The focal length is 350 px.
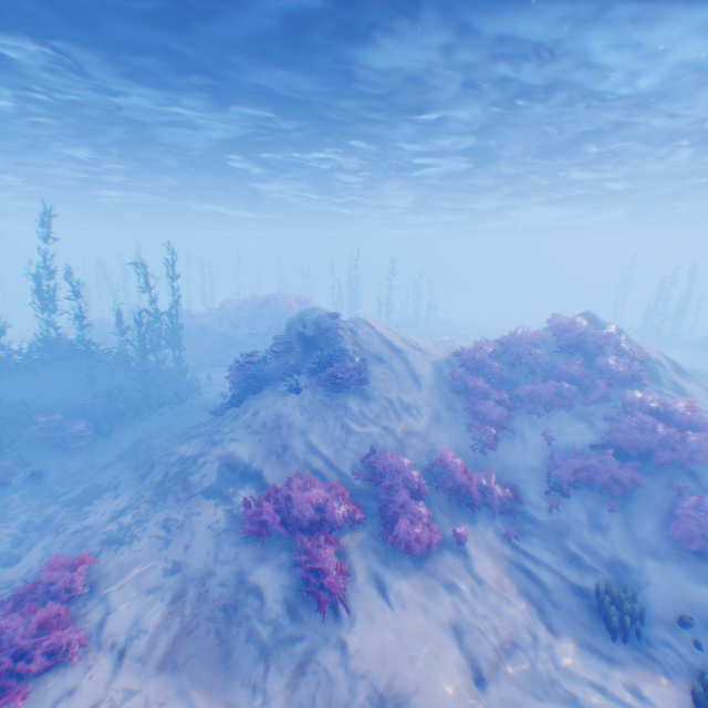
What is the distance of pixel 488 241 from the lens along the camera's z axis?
242 ft

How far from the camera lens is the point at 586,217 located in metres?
41.2

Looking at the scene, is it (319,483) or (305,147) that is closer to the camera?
(319,483)

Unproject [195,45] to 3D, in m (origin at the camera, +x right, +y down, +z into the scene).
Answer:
(-4.69, -9.11, 10.47)

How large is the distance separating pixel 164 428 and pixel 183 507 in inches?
242

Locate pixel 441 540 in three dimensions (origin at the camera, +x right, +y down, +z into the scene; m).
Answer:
(2.09, 4.43, 8.42)

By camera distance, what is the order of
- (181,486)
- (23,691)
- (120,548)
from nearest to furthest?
(23,691)
(120,548)
(181,486)

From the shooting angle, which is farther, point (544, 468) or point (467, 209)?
point (467, 209)

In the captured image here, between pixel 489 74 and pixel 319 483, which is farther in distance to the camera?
pixel 489 74

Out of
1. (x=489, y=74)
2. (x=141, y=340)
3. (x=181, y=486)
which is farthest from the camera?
(x=141, y=340)

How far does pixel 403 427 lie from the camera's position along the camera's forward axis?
11.1m

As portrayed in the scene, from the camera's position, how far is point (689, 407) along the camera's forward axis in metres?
10.5

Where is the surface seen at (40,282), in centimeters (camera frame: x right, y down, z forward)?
(-1369, -311, 1545)

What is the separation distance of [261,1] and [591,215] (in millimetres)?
42889

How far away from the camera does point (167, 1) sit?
8758 millimetres

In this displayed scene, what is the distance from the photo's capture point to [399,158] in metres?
20.6

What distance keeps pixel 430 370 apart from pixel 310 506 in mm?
6830

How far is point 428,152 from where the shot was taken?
19.5 meters

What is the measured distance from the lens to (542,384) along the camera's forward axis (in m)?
12.4

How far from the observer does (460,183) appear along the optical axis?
26.1 metres

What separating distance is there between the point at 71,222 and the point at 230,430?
5673cm

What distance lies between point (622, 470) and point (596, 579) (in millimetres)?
2720

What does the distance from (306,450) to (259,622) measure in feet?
13.9
